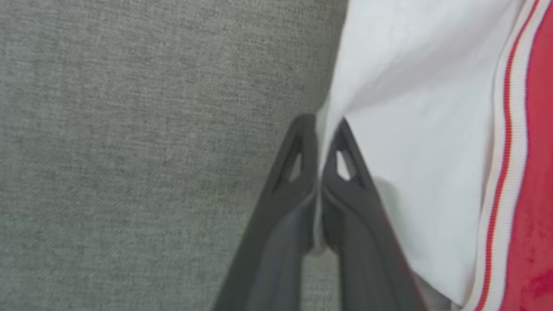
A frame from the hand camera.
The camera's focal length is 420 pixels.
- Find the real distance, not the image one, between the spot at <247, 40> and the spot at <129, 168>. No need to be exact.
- Around 2 inches
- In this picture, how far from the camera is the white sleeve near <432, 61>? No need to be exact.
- Around 5 inches
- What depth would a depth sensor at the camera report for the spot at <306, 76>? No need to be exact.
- Around 6 inches
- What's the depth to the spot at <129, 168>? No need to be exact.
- Around 5 inches
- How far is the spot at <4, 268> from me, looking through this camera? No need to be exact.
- Around 5 inches
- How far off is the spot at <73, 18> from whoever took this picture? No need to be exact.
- Around 5 inches
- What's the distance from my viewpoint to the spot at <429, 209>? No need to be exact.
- Around 6 inches
